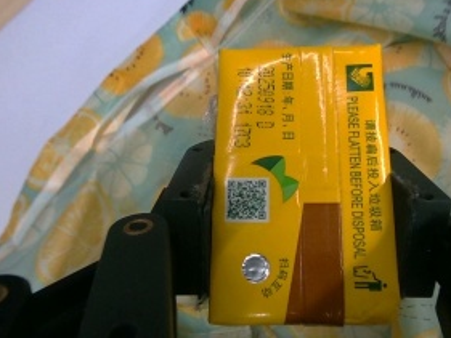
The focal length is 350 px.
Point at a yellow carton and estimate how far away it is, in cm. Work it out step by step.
Pixel: (304, 269)
Opposite edges: (215, 185), (389, 185)
Apparent size = 389 - 215 = 174 px
True size: about 4.2 cm
Depth = focal length * true size / apparent size = 350 * 4.2 / 174 = 8.4 cm
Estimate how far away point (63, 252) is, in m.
0.16
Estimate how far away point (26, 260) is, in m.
0.16
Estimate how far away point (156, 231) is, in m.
0.07
